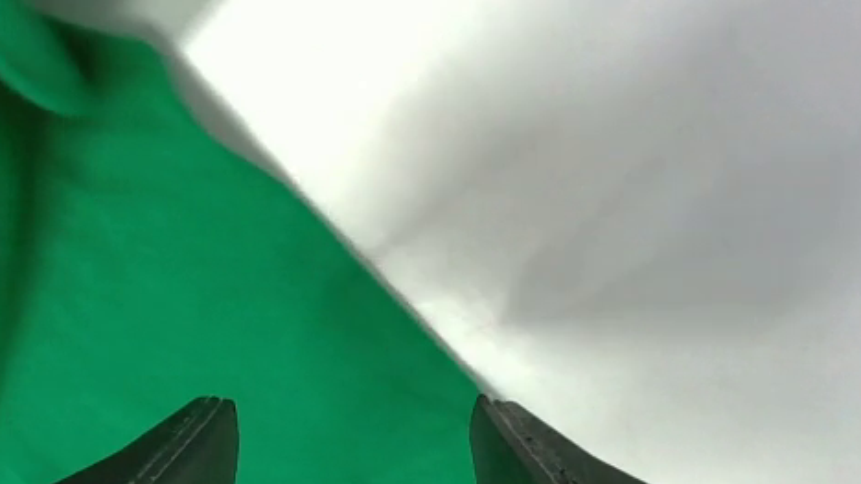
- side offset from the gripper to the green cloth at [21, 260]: left 8.4 cm
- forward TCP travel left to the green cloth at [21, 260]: 4.9 cm
